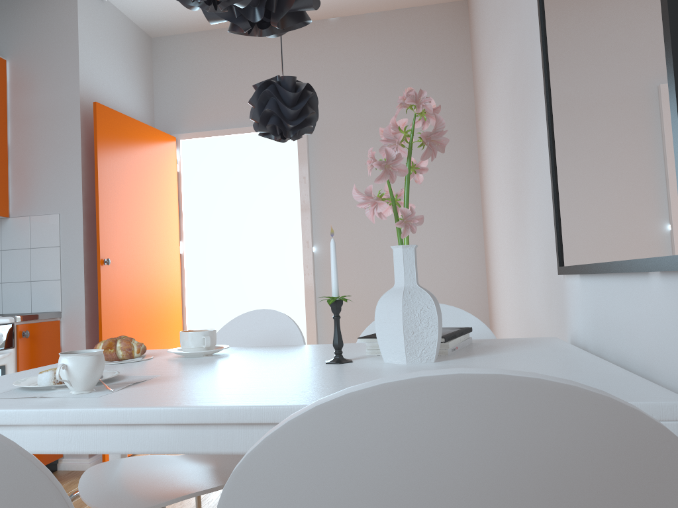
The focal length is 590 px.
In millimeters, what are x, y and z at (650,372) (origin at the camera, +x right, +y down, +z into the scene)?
(530, 201, 945)

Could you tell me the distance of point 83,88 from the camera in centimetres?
337

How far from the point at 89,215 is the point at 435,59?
2.39m

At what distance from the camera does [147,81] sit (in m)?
4.16

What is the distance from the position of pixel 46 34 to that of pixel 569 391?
12.1 ft

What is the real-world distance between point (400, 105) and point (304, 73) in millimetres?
2959

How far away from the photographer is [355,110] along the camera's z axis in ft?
13.0

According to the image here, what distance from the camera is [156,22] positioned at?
4036 millimetres

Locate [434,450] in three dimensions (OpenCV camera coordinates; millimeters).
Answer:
(86, 155, 446)

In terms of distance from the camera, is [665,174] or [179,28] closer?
[665,174]

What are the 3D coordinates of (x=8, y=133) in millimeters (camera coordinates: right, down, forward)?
(-1813, -662, 3398)

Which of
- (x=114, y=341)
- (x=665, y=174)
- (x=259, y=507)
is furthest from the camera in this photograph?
(x=114, y=341)

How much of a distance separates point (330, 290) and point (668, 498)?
3.47m

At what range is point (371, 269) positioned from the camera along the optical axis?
3879 millimetres

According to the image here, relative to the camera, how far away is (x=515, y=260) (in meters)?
2.39

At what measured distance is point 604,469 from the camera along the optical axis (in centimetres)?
45

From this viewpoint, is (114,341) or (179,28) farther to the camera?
(179,28)

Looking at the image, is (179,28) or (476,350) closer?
(476,350)

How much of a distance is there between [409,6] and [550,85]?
2.69 m

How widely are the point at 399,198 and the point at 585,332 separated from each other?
0.54 m

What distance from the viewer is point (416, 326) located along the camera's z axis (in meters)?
1.16

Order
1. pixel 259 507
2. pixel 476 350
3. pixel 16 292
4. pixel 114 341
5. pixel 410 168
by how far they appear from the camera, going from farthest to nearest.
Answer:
1. pixel 16 292
2. pixel 114 341
3. pixel 476 350
4. pixel 410 168
5. pixel 259 507

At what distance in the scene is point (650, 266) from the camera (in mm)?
871
